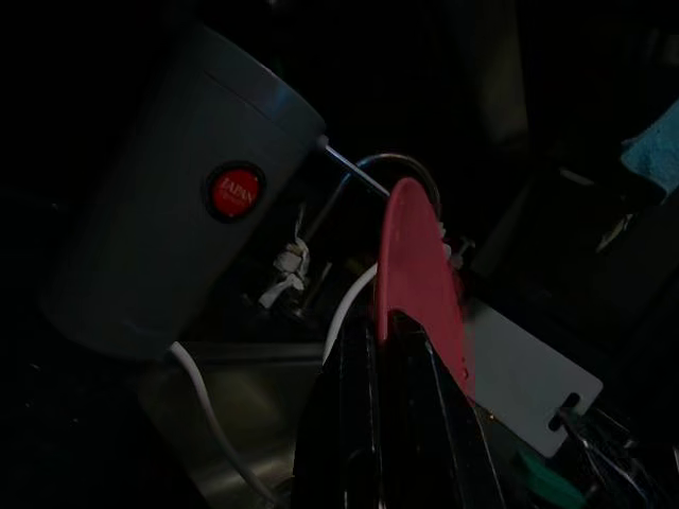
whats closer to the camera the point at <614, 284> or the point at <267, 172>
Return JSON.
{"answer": "point at <267, 172>"}

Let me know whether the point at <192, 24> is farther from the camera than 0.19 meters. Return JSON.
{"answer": true}

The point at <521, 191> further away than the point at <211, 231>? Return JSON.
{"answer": true}

